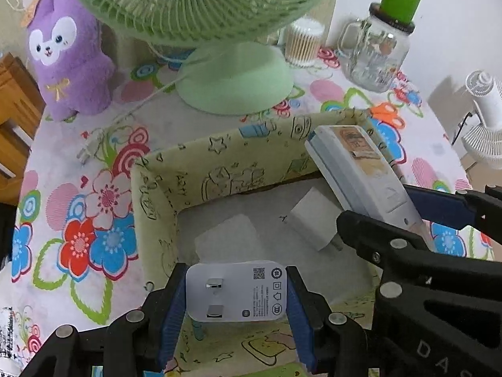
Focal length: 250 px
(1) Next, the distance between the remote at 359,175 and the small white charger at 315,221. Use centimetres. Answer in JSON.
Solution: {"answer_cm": 10.4}
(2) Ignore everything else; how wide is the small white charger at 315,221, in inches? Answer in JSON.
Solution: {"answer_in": 1.8}
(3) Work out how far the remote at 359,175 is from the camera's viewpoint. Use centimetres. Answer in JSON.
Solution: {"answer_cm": 11.2}
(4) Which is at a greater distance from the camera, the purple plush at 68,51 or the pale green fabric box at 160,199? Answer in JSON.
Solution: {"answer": "purple plush"}
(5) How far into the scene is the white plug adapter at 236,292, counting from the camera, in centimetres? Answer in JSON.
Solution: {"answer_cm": 10.5}
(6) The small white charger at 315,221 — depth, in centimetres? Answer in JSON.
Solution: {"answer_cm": 21.2}
